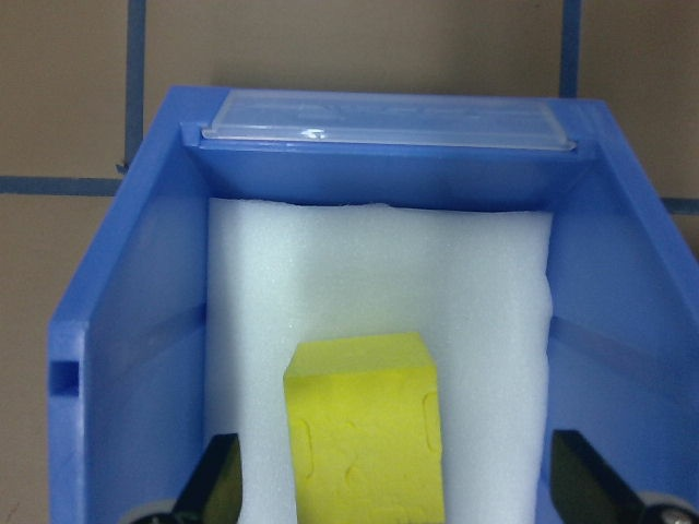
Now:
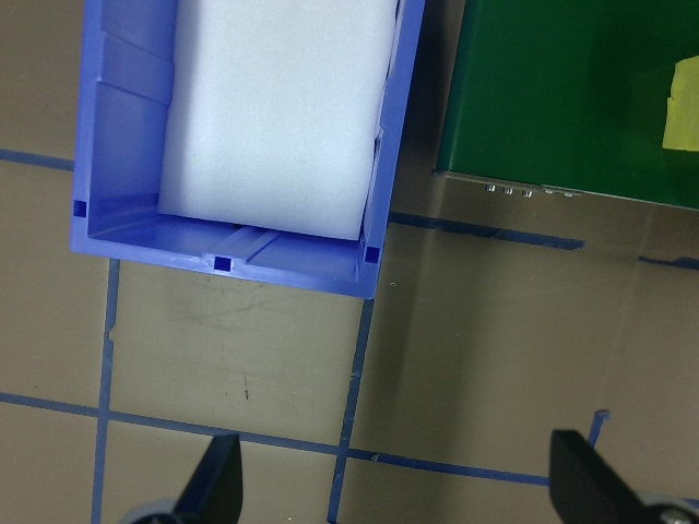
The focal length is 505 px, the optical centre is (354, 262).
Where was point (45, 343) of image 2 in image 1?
out of view
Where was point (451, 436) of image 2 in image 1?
out of view
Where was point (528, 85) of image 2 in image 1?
out of view
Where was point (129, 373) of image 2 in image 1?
out of view
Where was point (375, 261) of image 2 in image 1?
out of view
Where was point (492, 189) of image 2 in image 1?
out of view
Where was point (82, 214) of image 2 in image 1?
out of view
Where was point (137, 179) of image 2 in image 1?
out of view
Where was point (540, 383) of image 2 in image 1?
out of view
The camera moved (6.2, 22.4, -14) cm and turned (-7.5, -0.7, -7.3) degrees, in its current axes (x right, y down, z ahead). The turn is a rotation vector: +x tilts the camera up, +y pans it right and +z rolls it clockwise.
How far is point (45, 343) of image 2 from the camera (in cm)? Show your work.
Same point in image 1: out of view, so can't triangulate
Estimated depth ~ 49.9 cm
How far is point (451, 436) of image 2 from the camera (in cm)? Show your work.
Same point in image 1: out of view, so can't triangulate
Estimated depth ~ 50.3 cm
